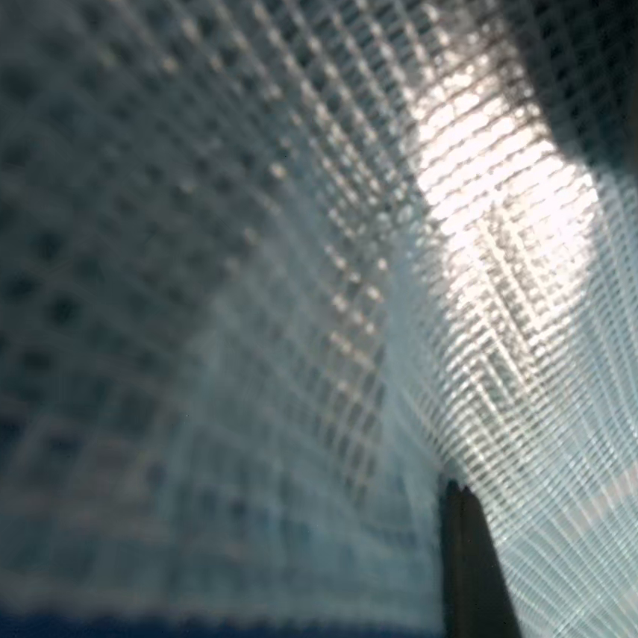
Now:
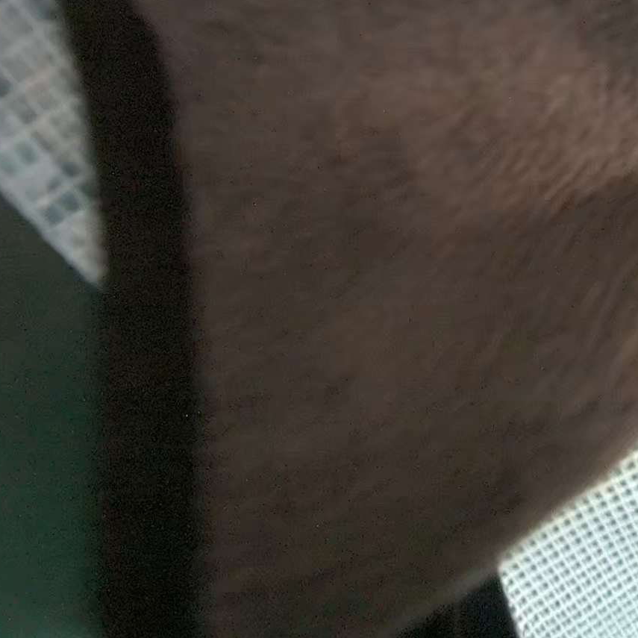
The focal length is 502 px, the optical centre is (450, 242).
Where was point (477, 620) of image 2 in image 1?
on the gripper
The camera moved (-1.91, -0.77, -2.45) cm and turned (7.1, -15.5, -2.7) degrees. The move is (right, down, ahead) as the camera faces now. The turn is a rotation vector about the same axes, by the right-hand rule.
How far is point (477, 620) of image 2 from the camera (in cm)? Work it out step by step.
Match in image 1: it moves with the camera, so can't triangulate
Estimated depth ≈ 6.5 cm
